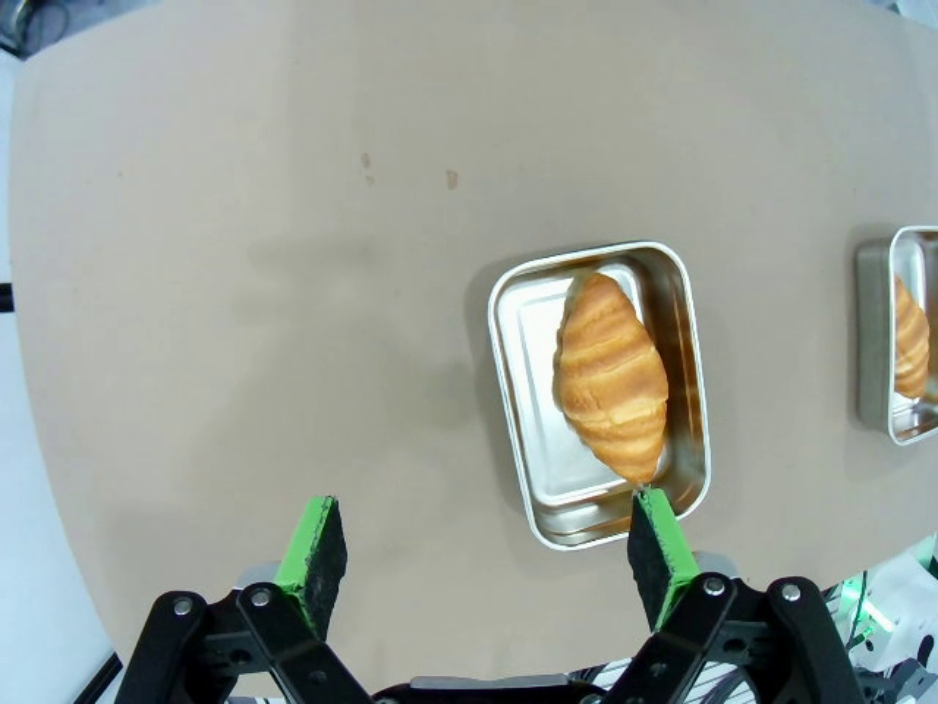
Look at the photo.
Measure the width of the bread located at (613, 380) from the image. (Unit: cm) About 7.1 centimetres.
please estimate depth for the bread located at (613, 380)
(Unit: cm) The camera is 32.0 centimetres from the bread located at (613, 380).
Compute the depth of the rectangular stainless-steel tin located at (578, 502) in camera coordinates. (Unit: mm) It's roughly 377 millimetres from the lens.
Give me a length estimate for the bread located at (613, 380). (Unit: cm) I'd put the bread located at (613, 380) at 11.3 centimetres.
